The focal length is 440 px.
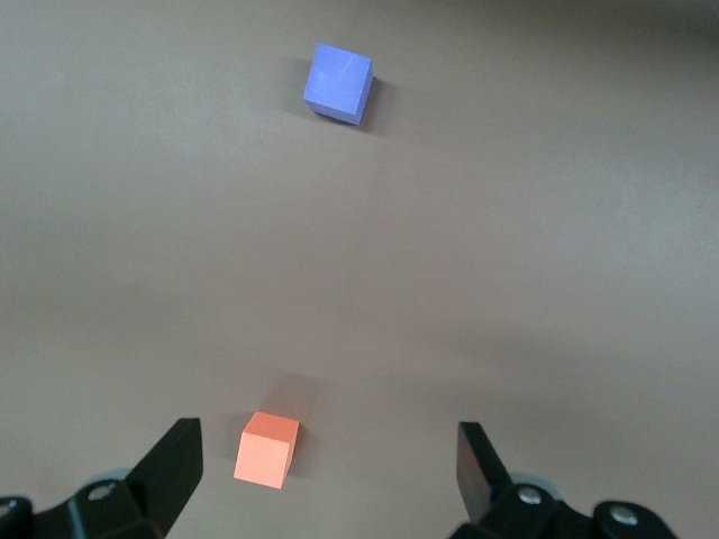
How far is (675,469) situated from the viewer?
0.564m

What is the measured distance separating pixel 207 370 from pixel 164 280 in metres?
0.131

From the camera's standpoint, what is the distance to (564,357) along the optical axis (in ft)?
1.805

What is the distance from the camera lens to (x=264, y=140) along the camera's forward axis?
0.530 m

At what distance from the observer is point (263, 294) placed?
55.8cm

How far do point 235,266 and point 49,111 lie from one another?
0.300 meters

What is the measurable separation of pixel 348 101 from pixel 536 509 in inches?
17.17

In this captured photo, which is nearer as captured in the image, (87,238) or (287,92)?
(287,92)

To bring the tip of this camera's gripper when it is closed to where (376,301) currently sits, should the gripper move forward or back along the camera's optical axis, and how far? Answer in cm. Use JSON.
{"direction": "forward", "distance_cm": 38.8}

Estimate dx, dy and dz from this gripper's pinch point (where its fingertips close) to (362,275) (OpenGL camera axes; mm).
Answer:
(11, 54, -384)

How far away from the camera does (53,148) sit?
21.44 inches

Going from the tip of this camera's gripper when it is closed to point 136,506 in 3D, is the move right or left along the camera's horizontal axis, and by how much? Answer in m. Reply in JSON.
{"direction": "left", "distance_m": 0.046}

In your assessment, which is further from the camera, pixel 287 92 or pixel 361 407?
pixel 361 407

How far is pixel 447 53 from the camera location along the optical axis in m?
0.505

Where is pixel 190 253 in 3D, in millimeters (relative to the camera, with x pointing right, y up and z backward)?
(-220, 23, -556)

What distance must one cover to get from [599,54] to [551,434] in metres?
0.470

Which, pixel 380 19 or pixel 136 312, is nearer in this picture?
pixel 380 19

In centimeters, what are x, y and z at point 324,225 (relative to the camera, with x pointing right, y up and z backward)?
(-4.7, 5.7, -54.1)

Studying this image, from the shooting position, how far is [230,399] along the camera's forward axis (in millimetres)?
583

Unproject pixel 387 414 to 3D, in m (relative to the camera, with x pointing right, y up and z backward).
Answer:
(0.033, -0.190, -0.574)

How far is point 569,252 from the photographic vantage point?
1.742 ft

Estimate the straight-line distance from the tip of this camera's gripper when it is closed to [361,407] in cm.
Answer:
42.8

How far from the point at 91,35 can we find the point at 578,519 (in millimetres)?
664

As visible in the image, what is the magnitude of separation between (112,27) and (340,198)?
343 millimetres

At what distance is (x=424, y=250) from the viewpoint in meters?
0.540
